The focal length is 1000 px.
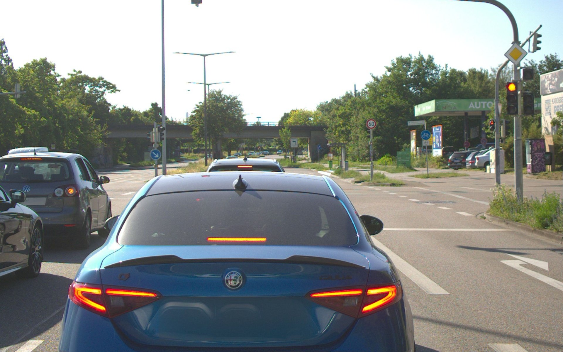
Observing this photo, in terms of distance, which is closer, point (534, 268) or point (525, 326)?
point (525, 326)

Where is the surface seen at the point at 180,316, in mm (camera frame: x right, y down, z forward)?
(-435, 628, 4408)

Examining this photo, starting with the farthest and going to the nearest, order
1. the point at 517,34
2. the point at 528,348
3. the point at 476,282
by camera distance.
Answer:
the point at 517,34
the point at 476,282
the point at 528,348

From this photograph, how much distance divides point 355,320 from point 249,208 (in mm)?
809

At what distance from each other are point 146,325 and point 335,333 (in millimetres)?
876

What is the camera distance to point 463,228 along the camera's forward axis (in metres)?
21.6

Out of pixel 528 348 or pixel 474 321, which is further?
pixel 474 321

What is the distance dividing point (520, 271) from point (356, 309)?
9523mm

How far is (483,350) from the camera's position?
8013 millimetres

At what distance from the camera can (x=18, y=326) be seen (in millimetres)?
9087

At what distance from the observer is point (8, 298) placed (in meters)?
10.8

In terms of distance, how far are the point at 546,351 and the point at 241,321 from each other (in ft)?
13.4

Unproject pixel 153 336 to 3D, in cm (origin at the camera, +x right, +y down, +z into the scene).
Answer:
(-58, 75, 462)

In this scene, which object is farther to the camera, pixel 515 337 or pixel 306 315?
pixel 515 337

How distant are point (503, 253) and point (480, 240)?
239 centimetres

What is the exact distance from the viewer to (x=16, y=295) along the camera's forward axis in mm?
10932

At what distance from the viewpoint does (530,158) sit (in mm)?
62352

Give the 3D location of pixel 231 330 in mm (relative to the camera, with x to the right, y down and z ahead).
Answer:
(-221, 719, 4594)

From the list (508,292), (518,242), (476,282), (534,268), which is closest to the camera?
(508,292)

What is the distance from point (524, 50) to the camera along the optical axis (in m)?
24.7

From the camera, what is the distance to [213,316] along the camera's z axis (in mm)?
4506

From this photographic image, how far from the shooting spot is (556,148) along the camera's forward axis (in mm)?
59635

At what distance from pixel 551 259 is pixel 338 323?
38.2ft
